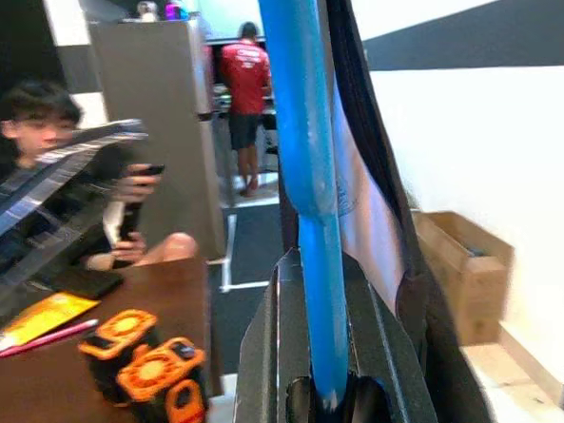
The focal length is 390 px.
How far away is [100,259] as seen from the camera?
908 millimetres

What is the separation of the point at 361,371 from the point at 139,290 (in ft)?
2.663

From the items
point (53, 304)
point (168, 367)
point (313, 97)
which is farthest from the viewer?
point (53, 304)

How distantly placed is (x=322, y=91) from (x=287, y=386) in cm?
4.8

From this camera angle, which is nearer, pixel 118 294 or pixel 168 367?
pixel 168 367

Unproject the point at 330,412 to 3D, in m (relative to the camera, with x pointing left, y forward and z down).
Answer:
(-0.009, 0.068, 0.035)

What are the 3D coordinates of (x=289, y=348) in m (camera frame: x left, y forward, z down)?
(-0.001, 0.069, 0.024)

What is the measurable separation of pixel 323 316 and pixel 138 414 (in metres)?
0.470

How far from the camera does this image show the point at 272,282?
0.270ft

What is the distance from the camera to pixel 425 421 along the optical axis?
2.45 inches

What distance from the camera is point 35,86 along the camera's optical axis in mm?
889

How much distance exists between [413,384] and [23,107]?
3.468 feet

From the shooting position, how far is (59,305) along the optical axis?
775 millimetres

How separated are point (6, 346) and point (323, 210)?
81.0 cm

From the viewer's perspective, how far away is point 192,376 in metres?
0.455

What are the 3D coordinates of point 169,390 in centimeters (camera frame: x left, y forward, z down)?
(12.6, 43.3, 20.0)

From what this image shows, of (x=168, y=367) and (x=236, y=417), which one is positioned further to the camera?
(x=168, y=367)

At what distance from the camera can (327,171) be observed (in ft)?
0.197

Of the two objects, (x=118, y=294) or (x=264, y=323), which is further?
(x=118, y=294)

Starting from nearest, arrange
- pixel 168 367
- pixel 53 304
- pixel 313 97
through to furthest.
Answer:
1. pixel 313 97
2. pixel 168 367
3. pixel 53 304

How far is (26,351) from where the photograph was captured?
25.93 inches

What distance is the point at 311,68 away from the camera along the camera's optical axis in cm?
5.8

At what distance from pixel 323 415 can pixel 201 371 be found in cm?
44.1
